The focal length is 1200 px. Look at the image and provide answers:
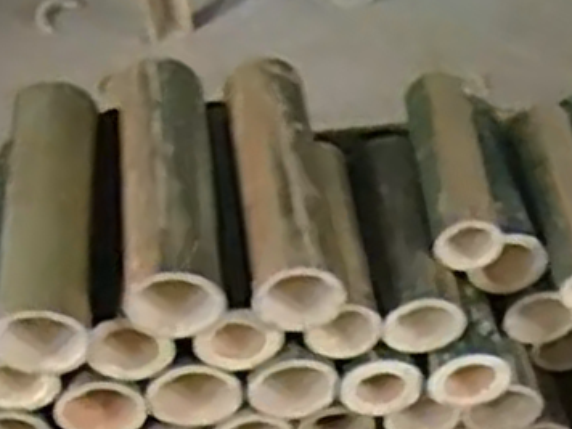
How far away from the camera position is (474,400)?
0.907m

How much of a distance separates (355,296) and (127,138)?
0.708 ft

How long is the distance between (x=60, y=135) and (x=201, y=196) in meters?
0.132

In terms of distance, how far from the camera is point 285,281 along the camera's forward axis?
32.13 inches

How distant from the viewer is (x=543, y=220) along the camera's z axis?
911mm

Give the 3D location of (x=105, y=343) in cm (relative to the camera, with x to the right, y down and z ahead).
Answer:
(-12.7, 9.1, 84.4)

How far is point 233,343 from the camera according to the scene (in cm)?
86.3

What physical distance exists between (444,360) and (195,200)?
21.9 cm

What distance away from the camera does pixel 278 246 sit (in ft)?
2.719

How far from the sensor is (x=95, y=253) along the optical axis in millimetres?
857

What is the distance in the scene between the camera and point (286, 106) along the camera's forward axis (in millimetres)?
941

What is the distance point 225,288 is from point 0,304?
15.3 cm

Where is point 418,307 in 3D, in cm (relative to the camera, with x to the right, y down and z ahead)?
(9.6, 6.8, 86.6)

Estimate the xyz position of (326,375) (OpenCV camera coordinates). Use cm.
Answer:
(3.1, 12.0, 89.1)

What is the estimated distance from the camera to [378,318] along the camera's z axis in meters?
0.864

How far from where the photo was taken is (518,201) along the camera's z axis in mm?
946
